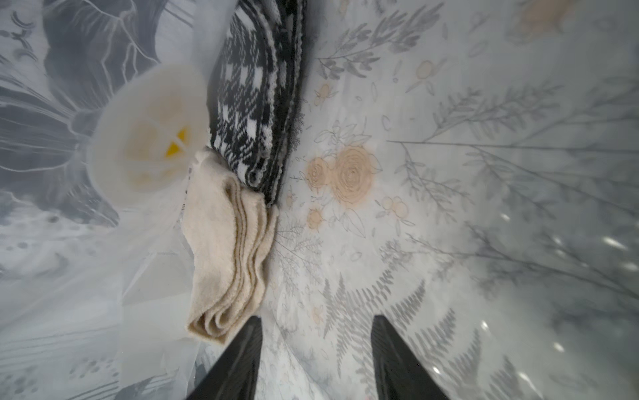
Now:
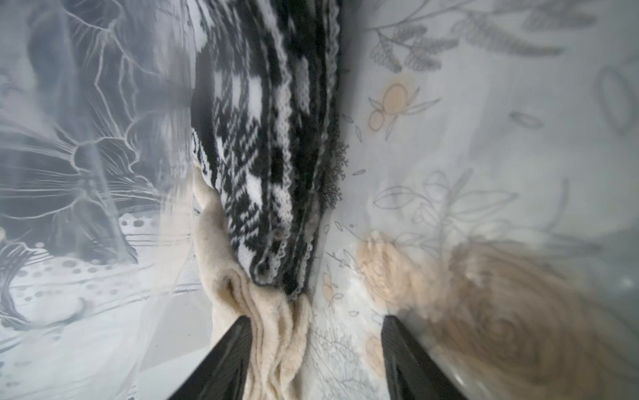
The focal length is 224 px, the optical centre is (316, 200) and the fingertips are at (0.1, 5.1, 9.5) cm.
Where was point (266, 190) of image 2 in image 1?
[258, 128]
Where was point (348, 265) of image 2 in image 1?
[302, 178]
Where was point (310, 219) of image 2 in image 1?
[282, 149]
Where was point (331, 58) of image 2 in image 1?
[297, 63]
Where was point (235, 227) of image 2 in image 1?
[235, 156]
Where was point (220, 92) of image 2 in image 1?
[230, 76]
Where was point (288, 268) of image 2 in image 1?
[266, 182]
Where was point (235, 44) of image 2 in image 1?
[249, 50]
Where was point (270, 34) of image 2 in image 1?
[270, 48]
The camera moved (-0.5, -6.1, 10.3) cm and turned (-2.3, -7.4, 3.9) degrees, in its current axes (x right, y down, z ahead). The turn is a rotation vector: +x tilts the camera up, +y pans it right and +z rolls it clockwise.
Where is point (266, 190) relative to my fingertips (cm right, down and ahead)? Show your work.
Match in image 1: (258, 128)
Lens distortion: small, but non-square pixels can throw off triangulation
Depth ~ 11.0 cm
Right of the camera = (x - centre x) * depth / focal length = (266 - 316) * 11.0 / 224 = -2.5 cm
Down from the camera = (y - centre y) * depth / focal length = (190 - 200) * 11.0 / 224 = -0.5 cm
From the fingertips = (right, down, depth) - fingertips = (-2.5, -0.5, 11.0) - (0.1, 5.1, 9.5) = (-2.6, -5.6, 1.5) cm
Would closing now pinch that exact spot? no
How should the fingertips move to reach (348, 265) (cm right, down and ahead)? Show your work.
Match in image 1: (302, 178)
Lens distortion: small, but non-square pixels can throw off triangulation
Depth ~ 11.9 cm
Right of the camera ~ 1.7 cm
Down from the camera ~ 3.2 cm
From the fingertips = (right, down, depth) - fingertips = (1.7, 3.2, 11.9) - (0.1, 5.1, 9.5) = (1.6, -1.9, 2.4) cm
Would closing now pinch that exact spot? no
